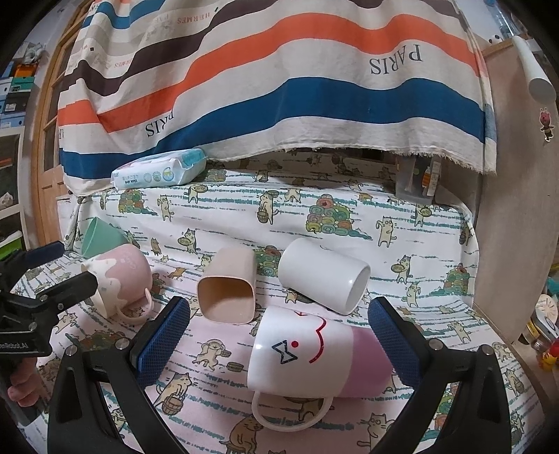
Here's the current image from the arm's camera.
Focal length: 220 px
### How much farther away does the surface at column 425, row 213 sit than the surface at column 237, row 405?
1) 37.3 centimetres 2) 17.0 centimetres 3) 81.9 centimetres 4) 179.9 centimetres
2) 17.0 centimetres

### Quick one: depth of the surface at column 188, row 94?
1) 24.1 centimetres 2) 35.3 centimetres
2) 35.3 centimetres

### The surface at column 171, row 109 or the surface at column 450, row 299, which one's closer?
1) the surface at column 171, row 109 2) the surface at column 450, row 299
2) the surface at column 450, row 299

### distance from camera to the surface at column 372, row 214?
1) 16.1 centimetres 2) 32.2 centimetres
2) 32.2 centimetres

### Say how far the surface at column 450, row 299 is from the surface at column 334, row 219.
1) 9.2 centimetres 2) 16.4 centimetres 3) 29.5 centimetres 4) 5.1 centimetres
3) 29.5 centimetres

